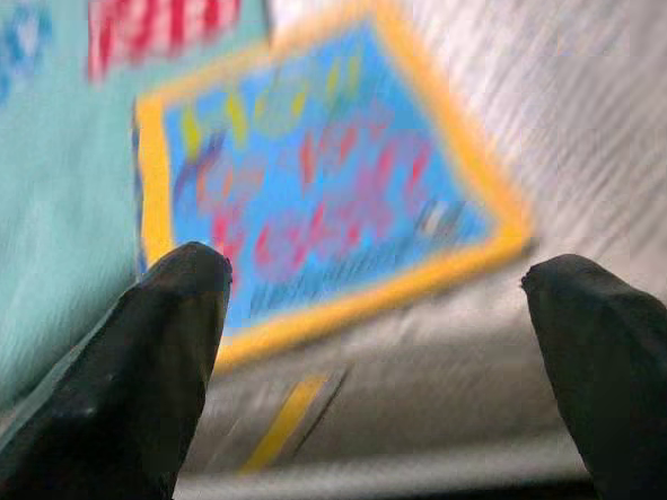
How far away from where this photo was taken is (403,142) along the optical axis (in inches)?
8.26

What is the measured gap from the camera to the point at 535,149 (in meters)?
0.193

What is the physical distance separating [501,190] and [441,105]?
5.6 cm

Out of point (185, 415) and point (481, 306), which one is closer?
point (185, 415)

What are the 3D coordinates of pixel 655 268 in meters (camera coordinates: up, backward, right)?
(-0.006, -0.157, 0.113)

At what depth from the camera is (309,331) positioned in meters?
0.183

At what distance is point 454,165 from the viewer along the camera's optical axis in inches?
7.73

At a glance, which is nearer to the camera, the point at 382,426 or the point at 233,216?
the point at 382,426

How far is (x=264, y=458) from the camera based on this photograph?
209 mm

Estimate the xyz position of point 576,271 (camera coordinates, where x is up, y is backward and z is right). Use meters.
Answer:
(-0.004, -0.086, 0.047)

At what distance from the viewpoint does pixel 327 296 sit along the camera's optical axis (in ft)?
0.608

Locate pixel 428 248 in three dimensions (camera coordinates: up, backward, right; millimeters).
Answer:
(0, -181, 38)

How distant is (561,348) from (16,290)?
269mm

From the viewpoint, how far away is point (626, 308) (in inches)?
2.78

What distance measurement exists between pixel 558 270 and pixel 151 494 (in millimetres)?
82

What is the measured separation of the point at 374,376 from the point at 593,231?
0.100 meters

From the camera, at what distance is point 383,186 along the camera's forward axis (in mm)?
202

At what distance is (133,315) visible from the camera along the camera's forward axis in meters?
0.067

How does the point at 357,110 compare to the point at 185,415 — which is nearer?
the point at 185,415

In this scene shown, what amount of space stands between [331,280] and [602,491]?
0.125 meters

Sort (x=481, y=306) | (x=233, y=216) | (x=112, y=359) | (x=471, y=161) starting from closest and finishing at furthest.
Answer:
(x=112, y=359) < (x=481, y=306) < (x=471, y=161) < (x=233, y=216)

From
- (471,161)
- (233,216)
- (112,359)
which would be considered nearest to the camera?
(112,359)

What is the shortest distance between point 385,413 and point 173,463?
0.126 meters
